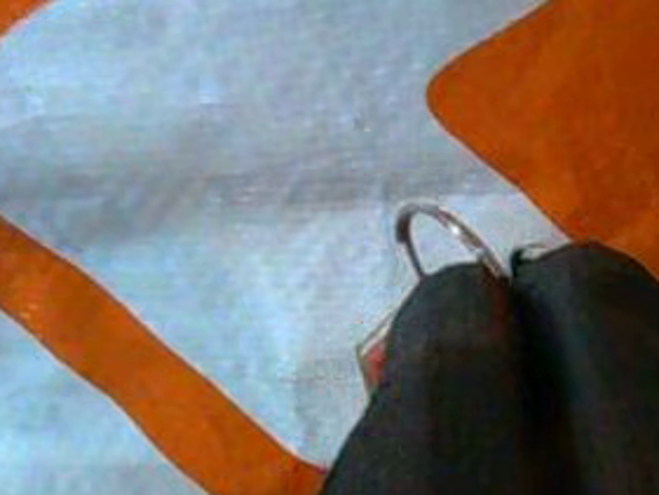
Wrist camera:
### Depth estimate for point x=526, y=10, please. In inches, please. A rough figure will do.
5 inches.

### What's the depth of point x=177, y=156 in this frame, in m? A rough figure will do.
0.15 meters.

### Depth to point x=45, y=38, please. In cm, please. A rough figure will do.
14 centimeters.

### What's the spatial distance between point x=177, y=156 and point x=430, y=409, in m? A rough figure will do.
0.09 meters.

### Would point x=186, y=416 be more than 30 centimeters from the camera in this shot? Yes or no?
No.

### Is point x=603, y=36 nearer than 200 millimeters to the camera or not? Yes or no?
Yes.

